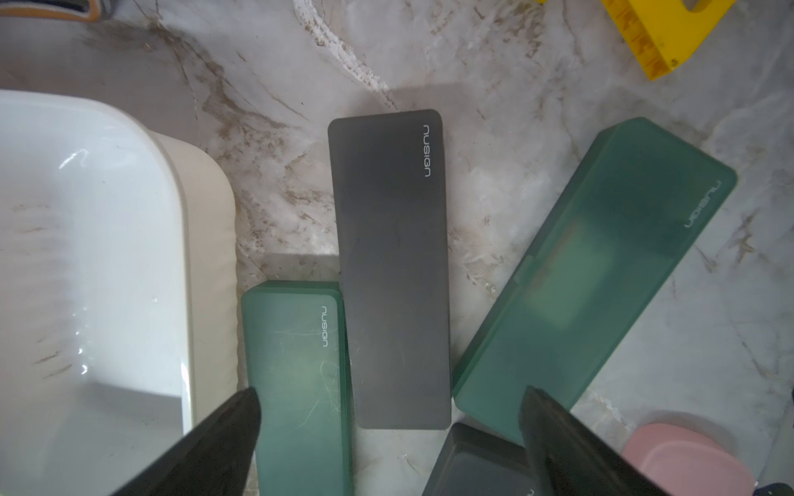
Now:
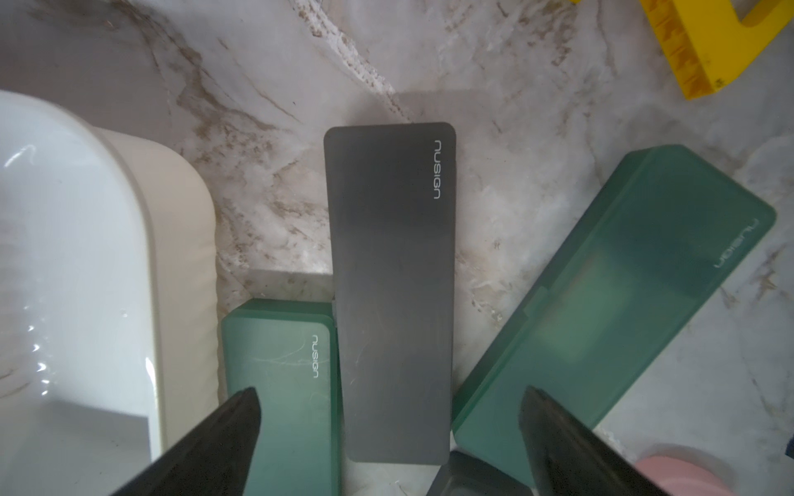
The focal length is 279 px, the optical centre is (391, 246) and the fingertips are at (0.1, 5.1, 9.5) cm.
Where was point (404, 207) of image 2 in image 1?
[399, 186]
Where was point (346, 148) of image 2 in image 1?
[346, 136]
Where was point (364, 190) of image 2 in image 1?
[364, 173]
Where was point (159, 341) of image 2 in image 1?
[191, 321]
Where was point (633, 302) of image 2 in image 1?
[614, 266]
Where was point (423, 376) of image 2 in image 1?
[423, 343]
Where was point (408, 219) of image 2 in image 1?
[403, 196]
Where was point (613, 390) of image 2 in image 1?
[601, 351]
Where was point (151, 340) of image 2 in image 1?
[185, 321]
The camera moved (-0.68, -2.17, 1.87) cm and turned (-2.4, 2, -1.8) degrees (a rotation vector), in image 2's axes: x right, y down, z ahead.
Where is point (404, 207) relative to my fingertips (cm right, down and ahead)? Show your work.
Same point in image 1: (399, 186)
Lens distortion: small
Without the rotation = (399, 186) rotated by (2.4, -2, 1.8) degrees = (391, 174)
Shift in y = 174 − 207 = -33 px
Pixels from centre = 174 − 246 = -72 px
Depth = (focal length × move down − pixels from centre × move ahead) / shift = (279 × (-2.17) − (-72) × 1.87) / (-33) = (-605.43 − (-134.64)) / (-33) = -470.79 / (-33) = 14.3 cm
Right of the camera = (x − centre x) × depth / focal length = (404 − 391) × 14.3 / 279 = 0.7 cm
Down from the camera = (y − centre y) × depth / focal length = (207 − 246) × 14.3 / 279 = -2.0 cm
From the fingertips = (right, down, depth) − fingertips = (0.7, -2.0, 14.3) − (0.1, 5.1, 9.5) = (0.6, -7.1, 4.8) cm
Is that point where the fingertips would close? no
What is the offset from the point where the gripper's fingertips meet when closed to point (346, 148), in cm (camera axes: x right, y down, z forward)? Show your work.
Same point in image 1: (346, 136)
Lens distortion: small, but non-square pixels can throw off triangulation
Depth by eye ≈ 14.4 cm
Right of the camera ≈ -2.3 cm
Down from the camera ≈ -4.7 cm
From the fingertips = (right, down, depth) − fingertips = (-2.3, -4.7, 14.4) − (0.1, 5.1, 9.5) = (-2.4, -9.8, 4.9) cm
Is that point where the fingertips would close? no
